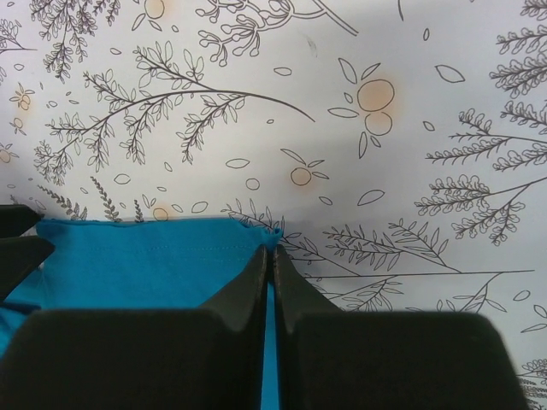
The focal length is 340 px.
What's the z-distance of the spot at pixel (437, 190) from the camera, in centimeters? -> Close to 12.5 centimeters.
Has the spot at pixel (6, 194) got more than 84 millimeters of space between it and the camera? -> Yes.
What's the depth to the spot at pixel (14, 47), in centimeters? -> 16.2 centimeters or so.
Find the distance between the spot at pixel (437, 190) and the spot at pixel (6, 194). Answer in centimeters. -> 24.1 centimeters or so.
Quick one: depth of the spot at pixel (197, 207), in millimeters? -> 163 millimeters from the camera.
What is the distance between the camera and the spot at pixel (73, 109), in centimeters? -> The camera is 16.5 centimeters from the spot at pixel (73, 109).
